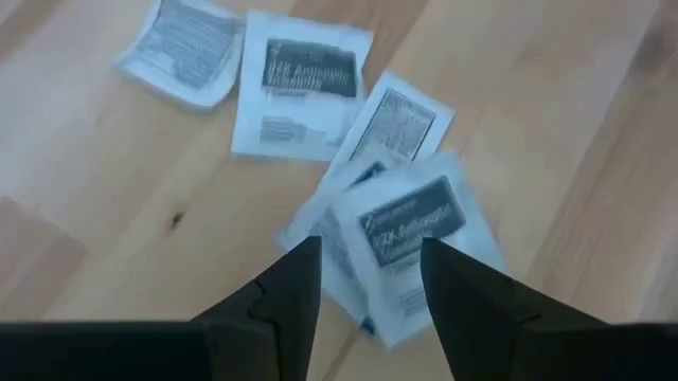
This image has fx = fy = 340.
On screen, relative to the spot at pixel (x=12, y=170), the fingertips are lower.
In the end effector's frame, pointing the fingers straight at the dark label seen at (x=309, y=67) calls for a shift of 2 centimeters left and 5 centimeters up.
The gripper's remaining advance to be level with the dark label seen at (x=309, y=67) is 4 centimeters.
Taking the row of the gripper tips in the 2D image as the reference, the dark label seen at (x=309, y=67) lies above it.
